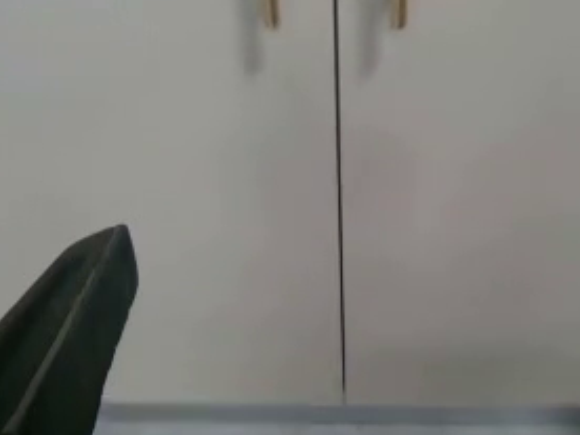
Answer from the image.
<question>From where this photo was taken, how far away is the surface at 91,146?</question>
<answer>about 556 millimeters</answer>
<question>Next: the surface at 28,154 or the surface at 406,13, which is closer to the camera?</question>
<answer>the surface at 406,13</answer>
<question>Check which of the surface at 463,303 and the cabinet doors at 555,164 is farther from the camera.</question>
<answer>the surface at 463,303</answer>
<question>Compare the surface at 444,410 with the surface at 80,78: which one is closer to the camera?</question>
<answer>the surface at 80,78</answer>
<question>What distance separates the surface at 457,238 from the camera?</question>
<answer>about 599 millimeters</answer>
<question>What's the length of the vector from the surface at 444,410 to the cabinet doors at 555,164?</question>
<answer>about 412 millimeters</answer>
<question>Checking: how far is the surface at 406,13 from the surface at 91,146?</question>
<answer>about 260 millimeters</answer>
